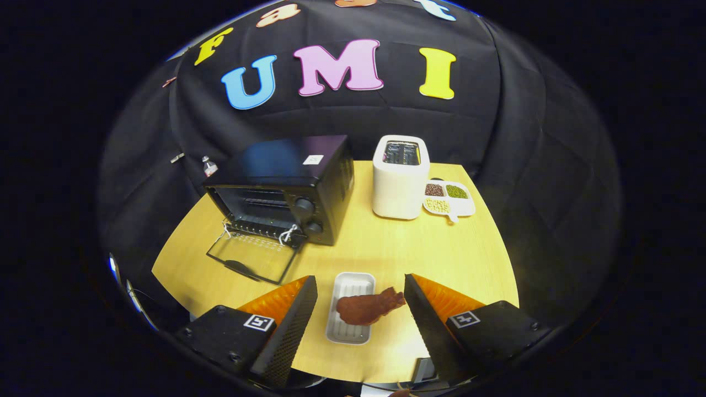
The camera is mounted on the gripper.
<question>Which is the more distant of the small white ribbed tray at column 354, row 285 and the white slot toaster at column 400, row 176?
1) the white slot toaster
2) the small white ribbed tray</question>
<answer>1)</answer>
<question>Which is the more distant of point column 375, row 171 and the white divided dish at column 449, row 198?
1) point column 375, row 171
2) the white divided dish at column 449, row 198</question>
<answer>2)</answer>
<question>Which is the more distant of the black toaster oven at column 287, row 187 and the wooden table at column 385, row 248?
1) the wooden table
2) the black toaster oven</question>
<answer>1)</answer>
<question>Which is the more distant of point column 253, row 103 and point column 427, row 204?
1) point column 253, row 103
2) point column 427, row 204</question>
<answer>1)</answer>
<question>Which is the more distant of point column 418, row 279 and point column 407, row 255?
1) point column 418, row 279
2) point column 407, row 255</question>
<answer>2)</answer>
<question>Which is the more distant of point column 315, row 268 and point column 507, row 162?
1) point column 315, row 268
2) point column 507, row 162</question>
<answer>2)</answer>
<question>Checking: how far is the wooden table at column 385, row 248 from the small white ribbed tray at column 354, row 285?
1) 12 cm
2) 24 cm
3) 46 cm</question>
<answer>1)</answer>
